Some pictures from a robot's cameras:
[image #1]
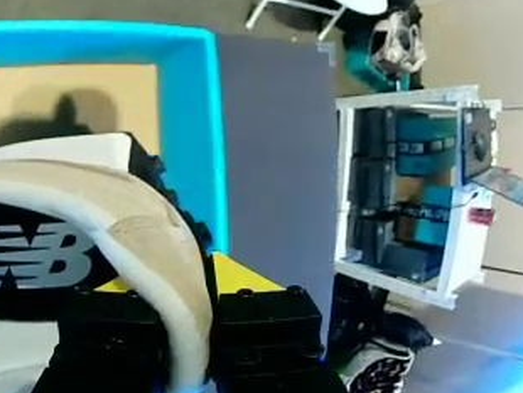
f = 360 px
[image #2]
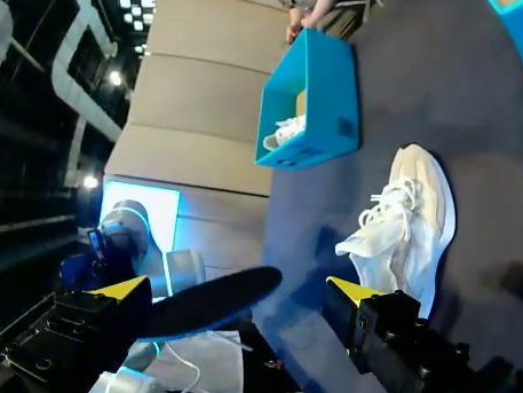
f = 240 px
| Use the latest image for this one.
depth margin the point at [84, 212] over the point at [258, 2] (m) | 3.28 |
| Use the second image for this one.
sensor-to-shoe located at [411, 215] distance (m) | 0.27 |
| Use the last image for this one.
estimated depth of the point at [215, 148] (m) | 2.28 |
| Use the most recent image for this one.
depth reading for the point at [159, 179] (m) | 1.90 |
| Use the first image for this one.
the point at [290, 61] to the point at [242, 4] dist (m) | 0.98 |
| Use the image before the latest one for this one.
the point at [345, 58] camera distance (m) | 1.70 |
